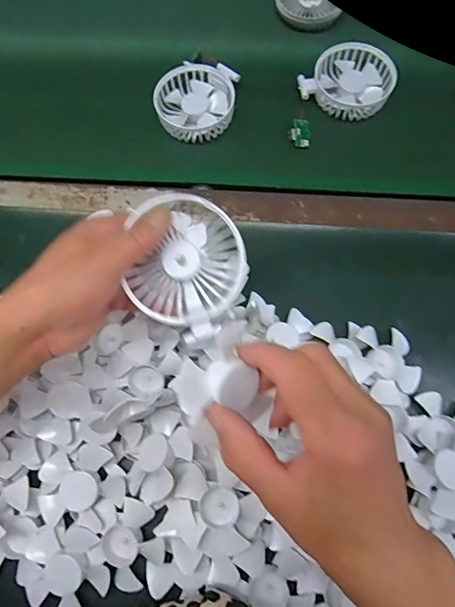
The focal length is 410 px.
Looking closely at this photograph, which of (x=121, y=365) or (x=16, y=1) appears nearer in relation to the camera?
(x=121, y=365)

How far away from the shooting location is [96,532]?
33.9cm

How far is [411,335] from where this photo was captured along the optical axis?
0.399 meters

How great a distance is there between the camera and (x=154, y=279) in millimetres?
322

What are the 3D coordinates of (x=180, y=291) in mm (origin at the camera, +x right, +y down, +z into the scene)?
(-37, -10, 323)

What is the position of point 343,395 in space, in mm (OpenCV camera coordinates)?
(54, 43, 192)

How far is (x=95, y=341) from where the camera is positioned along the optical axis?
378mm

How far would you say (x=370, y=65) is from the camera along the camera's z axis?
18.90 inches

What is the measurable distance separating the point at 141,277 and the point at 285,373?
163mm

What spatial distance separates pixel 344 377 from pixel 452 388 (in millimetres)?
238

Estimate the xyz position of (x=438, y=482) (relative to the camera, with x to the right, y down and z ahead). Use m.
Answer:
(0.174, 0.148, 0.338)

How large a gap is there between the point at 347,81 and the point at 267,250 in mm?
227

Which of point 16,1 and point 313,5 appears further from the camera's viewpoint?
point 16,1

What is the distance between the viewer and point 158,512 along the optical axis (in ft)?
1.127

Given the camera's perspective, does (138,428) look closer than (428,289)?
Yes

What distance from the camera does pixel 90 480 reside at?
13.56 inches

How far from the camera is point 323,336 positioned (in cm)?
38.9

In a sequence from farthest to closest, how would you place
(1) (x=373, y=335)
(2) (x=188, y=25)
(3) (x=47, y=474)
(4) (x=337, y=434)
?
(2) (x=188, y=25)
(1) (x=373, y=335)
(3) (x=47, y=474)
(4) (x=337, y=434)

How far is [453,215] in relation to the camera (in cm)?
43.2

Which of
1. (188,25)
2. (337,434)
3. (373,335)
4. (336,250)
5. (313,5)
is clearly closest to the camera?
(337,434)

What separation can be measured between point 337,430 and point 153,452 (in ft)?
0.694

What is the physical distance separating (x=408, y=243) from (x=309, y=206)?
10.9cm

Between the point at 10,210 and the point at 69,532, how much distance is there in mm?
328
